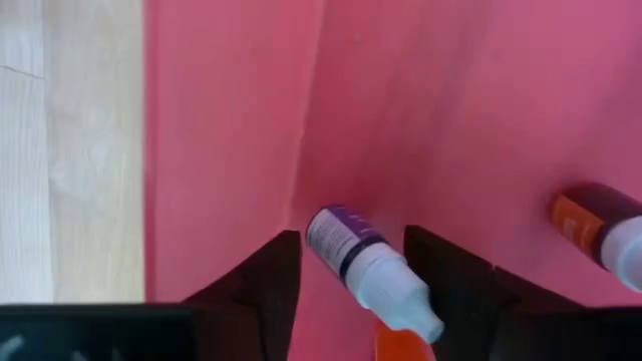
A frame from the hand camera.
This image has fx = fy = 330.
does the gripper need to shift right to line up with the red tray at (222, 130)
nope
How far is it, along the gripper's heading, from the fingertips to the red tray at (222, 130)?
0.6 centimeters
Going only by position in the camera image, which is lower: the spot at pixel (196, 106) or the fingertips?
the fingertips
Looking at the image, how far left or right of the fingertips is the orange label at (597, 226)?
right: 6.2 centimeters
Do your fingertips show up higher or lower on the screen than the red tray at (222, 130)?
lower
